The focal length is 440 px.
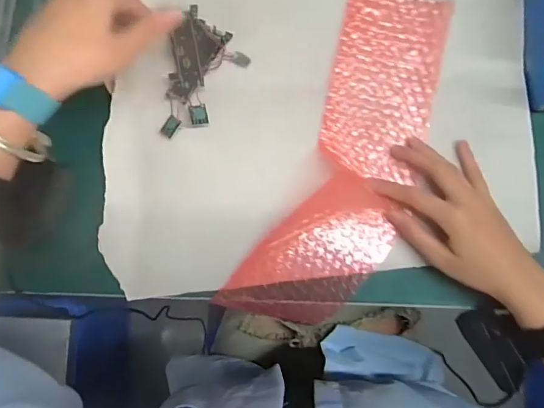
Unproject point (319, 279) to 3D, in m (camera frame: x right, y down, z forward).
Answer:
(0.043, 0.068, 0.402)

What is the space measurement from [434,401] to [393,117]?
0.258m

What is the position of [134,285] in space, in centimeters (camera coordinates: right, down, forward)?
(-12.5, 7.4, 39.5)

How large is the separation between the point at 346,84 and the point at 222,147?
0.131 m

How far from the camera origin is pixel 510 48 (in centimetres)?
44.0

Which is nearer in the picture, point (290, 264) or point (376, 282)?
point (290, 264)

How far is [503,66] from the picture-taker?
448 millimetres

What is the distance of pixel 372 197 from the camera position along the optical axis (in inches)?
15.81

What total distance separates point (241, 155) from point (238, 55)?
92 mm

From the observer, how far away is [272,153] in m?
0.411

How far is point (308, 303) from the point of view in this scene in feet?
1.333

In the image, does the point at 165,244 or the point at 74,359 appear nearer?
the point at 165,244

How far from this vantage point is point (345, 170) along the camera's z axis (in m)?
0.400

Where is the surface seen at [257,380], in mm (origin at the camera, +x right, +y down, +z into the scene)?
(-14, 164, 410)

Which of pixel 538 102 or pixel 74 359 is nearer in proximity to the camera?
pixel 538 102

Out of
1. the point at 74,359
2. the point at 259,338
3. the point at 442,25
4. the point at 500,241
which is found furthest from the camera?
the point at 74,359

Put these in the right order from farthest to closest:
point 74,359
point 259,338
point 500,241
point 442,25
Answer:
point 74,359 → point 259,338 → point 442,25 → point 500,241

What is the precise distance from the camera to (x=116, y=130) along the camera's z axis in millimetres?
401

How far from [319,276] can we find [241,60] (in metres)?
0.213

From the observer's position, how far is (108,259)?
393mm

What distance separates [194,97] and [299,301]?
0.686ft

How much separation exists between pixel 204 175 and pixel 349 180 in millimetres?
132

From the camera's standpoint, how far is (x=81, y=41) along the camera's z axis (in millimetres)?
301
